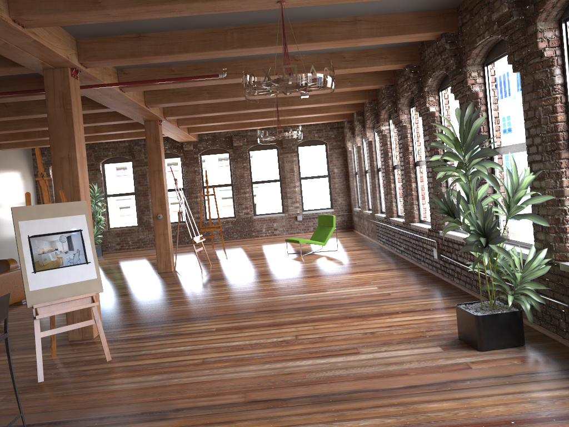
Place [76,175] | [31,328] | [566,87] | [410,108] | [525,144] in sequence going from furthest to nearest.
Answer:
[410,108], [31,328], [76,175], [525,144], [566,87]

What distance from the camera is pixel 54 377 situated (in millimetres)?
4430

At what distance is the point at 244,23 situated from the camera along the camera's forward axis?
5.52 m

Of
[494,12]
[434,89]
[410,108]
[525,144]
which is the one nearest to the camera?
[494,12]

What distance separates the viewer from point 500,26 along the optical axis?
4.48 m

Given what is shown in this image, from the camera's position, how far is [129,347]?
5.12 m

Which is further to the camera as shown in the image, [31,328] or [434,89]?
[434,89]

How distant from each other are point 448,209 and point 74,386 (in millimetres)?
3533

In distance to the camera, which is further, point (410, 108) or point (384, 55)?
point (410, 108)

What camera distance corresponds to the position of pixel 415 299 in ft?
19.7

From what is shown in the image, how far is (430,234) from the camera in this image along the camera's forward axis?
7.49 metres

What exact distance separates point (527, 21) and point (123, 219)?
1297 cm

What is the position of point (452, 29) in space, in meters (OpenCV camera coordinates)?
(1.92, -1.85, 5.66)

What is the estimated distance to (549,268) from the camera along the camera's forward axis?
4113 millimetres

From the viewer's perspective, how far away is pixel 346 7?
5.32m

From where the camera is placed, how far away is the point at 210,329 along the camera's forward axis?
5.51 metres

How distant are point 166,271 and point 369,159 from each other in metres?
5.22

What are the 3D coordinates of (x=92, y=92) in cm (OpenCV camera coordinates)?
(-270, -138, 693)

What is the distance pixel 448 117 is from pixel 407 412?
4.63m

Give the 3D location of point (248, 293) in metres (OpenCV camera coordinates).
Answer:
(-0.53, 1.51, 7.23)

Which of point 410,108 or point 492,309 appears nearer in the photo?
point 492,309

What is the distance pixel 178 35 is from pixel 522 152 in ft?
12.7

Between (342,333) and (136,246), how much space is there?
1101 centimetres
